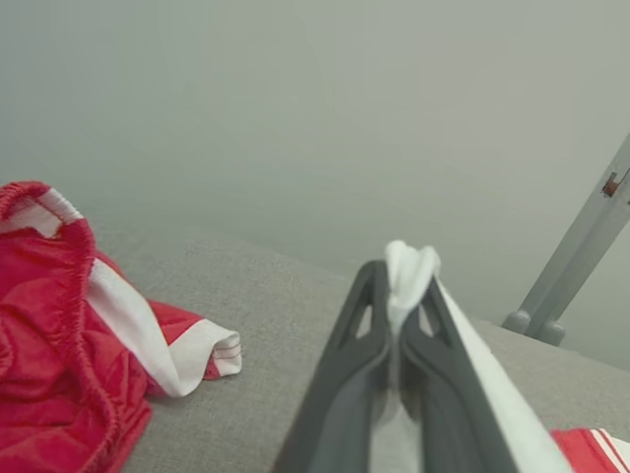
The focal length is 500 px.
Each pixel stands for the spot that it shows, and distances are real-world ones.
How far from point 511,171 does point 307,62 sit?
31.5 centimetres

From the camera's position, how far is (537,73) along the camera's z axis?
617 mm

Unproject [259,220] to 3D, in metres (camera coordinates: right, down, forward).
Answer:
(-0.080, -0.023, 0.752)

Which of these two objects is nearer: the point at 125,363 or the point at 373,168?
the point at 125,363

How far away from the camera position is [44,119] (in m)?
0.73

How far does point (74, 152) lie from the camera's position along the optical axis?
0.75 m

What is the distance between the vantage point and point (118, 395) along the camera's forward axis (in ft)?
0.87

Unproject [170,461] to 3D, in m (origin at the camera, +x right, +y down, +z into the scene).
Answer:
(-0.076, 0.120, 0.268)

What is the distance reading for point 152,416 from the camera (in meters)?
0.29

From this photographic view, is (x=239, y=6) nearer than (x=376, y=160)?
Yes

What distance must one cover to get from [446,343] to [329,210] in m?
0.65

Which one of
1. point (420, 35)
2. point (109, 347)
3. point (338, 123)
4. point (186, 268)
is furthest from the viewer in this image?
point (338, 123)

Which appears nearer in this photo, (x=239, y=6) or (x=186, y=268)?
(x=186, y=268)

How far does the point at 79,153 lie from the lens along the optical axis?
745 millimetres

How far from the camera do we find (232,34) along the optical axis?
648mm

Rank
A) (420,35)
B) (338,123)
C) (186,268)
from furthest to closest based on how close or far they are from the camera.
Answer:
(338,123)
(420,35)
(186,268)

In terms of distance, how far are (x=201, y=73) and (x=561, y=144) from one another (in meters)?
0.49

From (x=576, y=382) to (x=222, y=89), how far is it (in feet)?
1.83

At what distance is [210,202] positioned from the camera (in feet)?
2.46

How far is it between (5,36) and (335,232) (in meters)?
0.51

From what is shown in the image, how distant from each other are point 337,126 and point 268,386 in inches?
16.94

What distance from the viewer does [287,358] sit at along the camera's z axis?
36.3cm

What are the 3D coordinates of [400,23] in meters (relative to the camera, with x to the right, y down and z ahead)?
(0.108, -0.268, 0.616)
